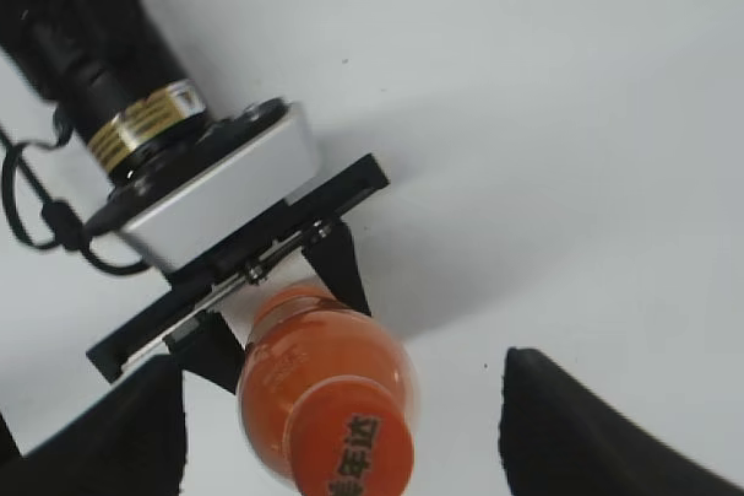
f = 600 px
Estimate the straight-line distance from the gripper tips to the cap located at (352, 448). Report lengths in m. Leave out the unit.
0.016
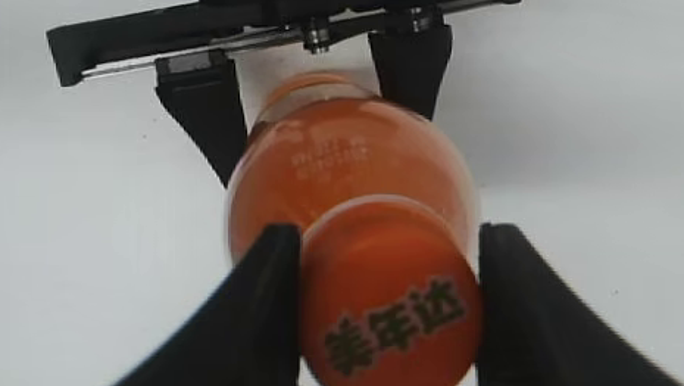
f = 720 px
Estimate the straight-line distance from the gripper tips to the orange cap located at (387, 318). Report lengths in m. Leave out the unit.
0.014
